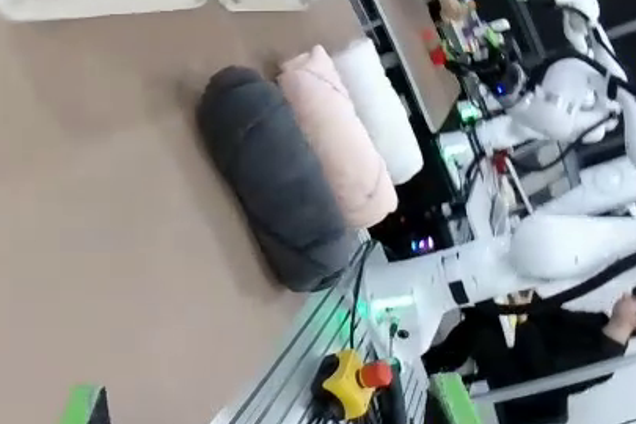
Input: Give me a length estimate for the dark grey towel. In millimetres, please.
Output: 207 mm
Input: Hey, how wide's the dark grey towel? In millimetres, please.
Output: 74 mm
